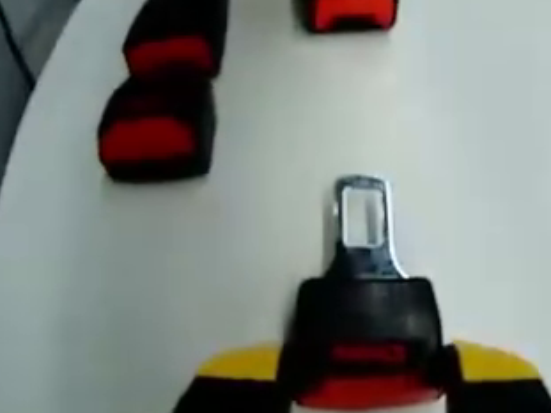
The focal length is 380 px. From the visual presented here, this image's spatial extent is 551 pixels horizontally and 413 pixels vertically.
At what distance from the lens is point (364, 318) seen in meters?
0.117

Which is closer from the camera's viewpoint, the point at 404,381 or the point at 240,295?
the point at 404,381

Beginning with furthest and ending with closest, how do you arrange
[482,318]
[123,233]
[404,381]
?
1. [123,233]
2. [482,318]
3. [404,381]

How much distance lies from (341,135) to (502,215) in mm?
85

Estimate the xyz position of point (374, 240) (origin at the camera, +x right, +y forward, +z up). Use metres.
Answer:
(0.040, 0.150, -0.014)

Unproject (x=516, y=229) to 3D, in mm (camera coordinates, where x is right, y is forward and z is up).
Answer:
(108, 145, -12)

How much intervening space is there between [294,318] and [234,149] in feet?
0.271

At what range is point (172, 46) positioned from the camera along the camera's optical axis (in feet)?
0.542

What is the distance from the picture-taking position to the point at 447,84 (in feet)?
0.584

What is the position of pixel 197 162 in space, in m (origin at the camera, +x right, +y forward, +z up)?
(-0.033, 0.153, 0.018)

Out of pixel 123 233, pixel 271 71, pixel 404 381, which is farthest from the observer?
pixel 271 71

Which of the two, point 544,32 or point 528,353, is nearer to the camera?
point 528,353

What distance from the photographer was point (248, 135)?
0.576 feet

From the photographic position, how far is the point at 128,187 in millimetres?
171

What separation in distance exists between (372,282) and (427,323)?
2.4 cm

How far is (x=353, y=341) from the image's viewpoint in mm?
112

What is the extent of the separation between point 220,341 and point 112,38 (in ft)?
0.651

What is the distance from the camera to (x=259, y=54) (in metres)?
0.195

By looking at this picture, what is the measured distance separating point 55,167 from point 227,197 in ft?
0.341

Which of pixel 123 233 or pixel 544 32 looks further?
pixel 544 32

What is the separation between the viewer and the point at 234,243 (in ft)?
0.512

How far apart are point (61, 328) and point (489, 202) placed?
207 mm

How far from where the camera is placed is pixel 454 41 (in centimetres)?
19.0
